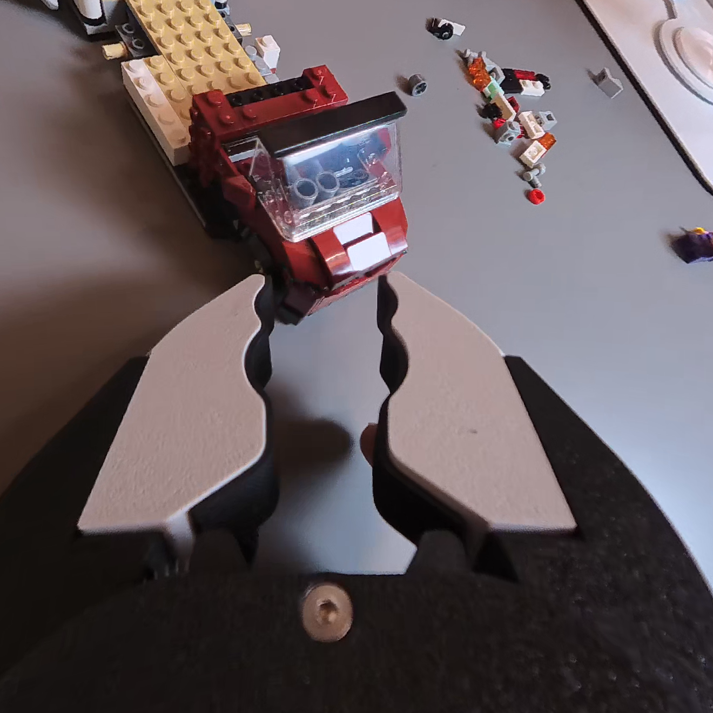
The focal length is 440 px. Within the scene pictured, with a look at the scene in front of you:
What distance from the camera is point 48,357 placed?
12.9 cm

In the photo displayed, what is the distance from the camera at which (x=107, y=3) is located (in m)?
0.149

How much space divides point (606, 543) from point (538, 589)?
1.3 cm

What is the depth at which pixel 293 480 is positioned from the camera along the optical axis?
14.8 centimetres

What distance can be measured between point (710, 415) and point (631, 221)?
108 mm

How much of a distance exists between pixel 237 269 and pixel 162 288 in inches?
1.09

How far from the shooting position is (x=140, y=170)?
0.503ft

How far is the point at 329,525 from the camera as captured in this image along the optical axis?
149 millimetres

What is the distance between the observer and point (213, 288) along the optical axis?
6.03 inches

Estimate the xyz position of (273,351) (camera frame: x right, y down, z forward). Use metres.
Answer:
(-0.031, -0.003, 0.156)

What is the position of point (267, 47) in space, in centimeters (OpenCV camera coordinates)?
(-3.8, -13.2, 17.0)

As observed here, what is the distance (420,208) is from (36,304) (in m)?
0.157

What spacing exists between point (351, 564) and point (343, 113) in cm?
13.9

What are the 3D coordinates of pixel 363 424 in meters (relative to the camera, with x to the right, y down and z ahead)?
(0.002, 0.024, 0.162)

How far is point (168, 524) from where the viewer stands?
2.51 inches

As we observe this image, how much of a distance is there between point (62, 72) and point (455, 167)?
0.176 metres

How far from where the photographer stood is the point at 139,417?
78 millimetres

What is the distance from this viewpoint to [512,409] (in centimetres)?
8.5
